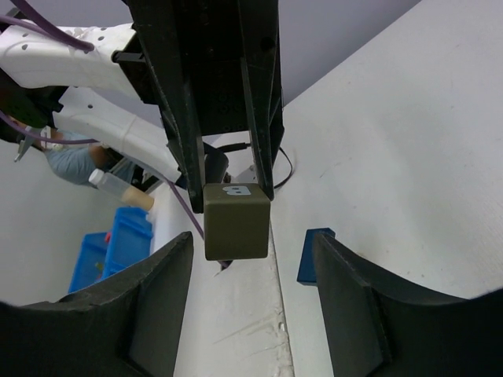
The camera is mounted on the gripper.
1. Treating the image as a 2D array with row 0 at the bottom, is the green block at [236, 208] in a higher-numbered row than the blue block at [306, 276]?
yes
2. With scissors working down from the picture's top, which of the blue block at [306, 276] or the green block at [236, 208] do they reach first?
the green block
